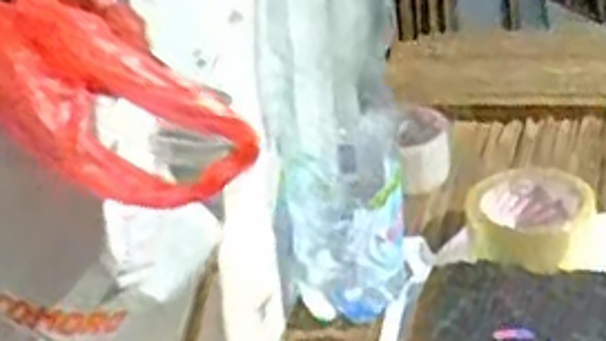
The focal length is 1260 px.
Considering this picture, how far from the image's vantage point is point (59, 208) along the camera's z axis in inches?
15.56

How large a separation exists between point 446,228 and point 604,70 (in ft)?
1.12

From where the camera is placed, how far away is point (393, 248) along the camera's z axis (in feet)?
3.08

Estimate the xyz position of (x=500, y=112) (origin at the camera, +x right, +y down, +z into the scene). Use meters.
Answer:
(0.196, -0.057, 1.265)

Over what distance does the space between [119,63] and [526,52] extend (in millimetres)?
1116

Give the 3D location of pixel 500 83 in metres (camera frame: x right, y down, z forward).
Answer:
(0.210, -0.092, 1.356)

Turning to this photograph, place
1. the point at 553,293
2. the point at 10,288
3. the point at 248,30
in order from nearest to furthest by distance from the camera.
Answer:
the point at 10,288 < the point at 248,30 < the point at 553,293

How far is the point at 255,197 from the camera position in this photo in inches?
35.04

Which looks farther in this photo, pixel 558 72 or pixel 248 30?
pixel 558 72

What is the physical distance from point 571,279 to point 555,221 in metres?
0.09

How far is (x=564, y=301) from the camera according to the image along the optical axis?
0.95m

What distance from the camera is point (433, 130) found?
1149 mm

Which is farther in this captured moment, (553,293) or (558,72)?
(558,72)

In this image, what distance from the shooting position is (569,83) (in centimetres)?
130.0

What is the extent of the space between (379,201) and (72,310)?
51.6 centimetres

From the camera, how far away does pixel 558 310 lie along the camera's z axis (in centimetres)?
93.3

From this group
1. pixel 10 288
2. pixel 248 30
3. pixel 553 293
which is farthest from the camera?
pixel 553 293

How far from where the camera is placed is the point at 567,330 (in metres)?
0.91

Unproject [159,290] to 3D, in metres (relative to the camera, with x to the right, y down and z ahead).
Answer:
(-0.051, 0.043, 0.447)

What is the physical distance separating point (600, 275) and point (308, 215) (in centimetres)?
22.8

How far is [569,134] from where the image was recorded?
3.930 feet

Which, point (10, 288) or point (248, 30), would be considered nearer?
point (10, 288)

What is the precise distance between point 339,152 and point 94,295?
558 mm
